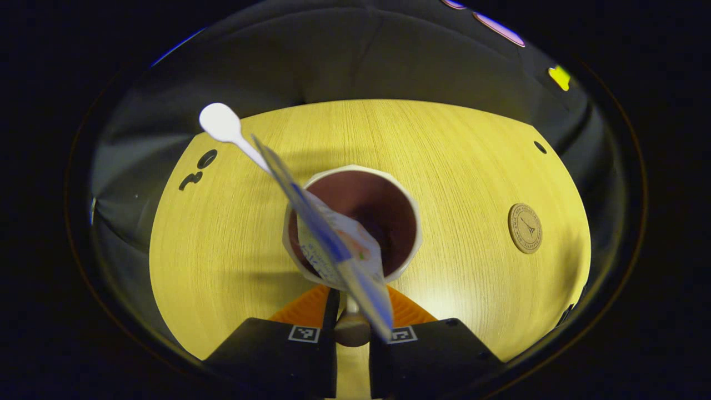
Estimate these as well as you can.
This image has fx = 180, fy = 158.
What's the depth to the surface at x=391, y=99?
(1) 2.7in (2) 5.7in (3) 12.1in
(3) 12.1in
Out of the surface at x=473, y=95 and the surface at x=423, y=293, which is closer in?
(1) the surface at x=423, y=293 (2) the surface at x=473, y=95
(1) the surface at x=423, y=293
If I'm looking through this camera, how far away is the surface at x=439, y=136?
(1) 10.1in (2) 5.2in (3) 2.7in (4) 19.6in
(1) 10.1in
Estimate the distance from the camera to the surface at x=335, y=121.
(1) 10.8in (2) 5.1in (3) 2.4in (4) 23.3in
(1) 10.8in
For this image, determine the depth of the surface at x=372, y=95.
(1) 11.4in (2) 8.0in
(1) 11.4in
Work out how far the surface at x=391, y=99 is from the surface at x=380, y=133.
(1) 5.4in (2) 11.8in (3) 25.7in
(1) 5.4in
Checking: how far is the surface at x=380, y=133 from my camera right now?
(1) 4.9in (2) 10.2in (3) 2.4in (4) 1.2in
(2) 10.2in
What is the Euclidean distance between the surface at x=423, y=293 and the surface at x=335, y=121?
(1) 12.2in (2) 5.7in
(1) 12.2in
